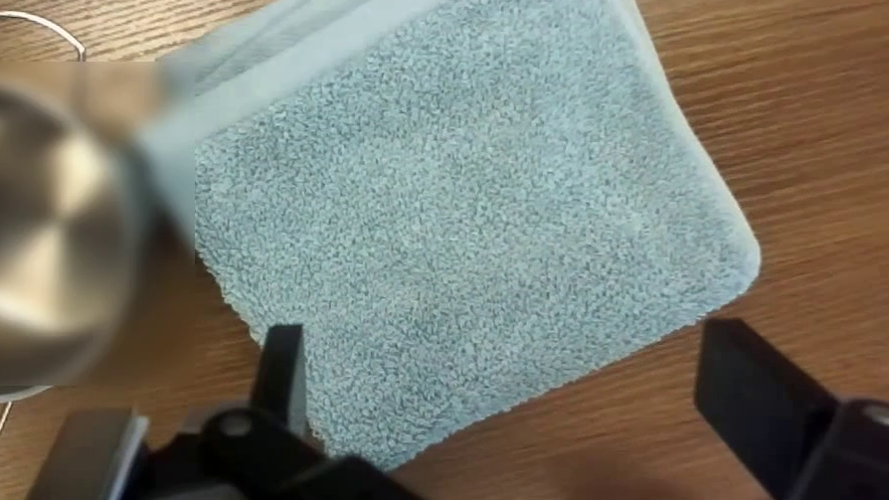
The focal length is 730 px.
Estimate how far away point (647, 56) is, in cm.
25.7
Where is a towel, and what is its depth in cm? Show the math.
Position in the image: (464, 206)
Edges: (219, 283), (661, 71)
Size in pixels = √((661 − 219)² + (283 − 71)²) = 490 px
Real size ≈ 17.7 cm
Distance from the camera = focal length × real size ÷ size in pixels = 730 × 17.7 ÷ 490 = 26.4 cm
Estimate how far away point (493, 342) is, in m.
0.275
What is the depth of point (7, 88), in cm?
21.1
